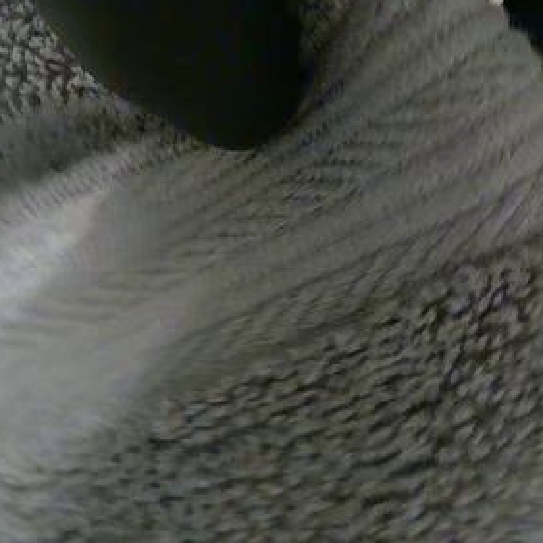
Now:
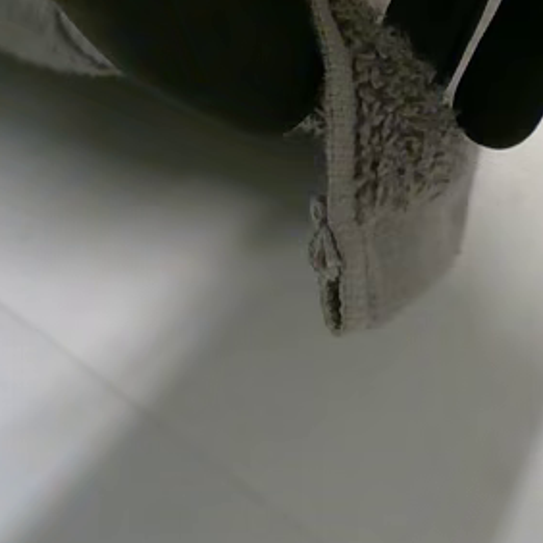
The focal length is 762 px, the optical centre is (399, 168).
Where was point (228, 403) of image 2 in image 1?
out of view
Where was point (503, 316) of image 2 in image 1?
out of view
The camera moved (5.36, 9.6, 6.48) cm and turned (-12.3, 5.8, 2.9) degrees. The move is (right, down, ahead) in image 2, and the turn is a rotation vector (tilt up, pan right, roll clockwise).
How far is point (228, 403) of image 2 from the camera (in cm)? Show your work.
Same point in image 1: out of view, so can't triangulate
Estimated depth ≈ 16.3 cm
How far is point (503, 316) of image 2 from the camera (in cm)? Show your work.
Same point in image 1: out of view, so can't triangulate
Estimated depth ≈ 21.7 cm
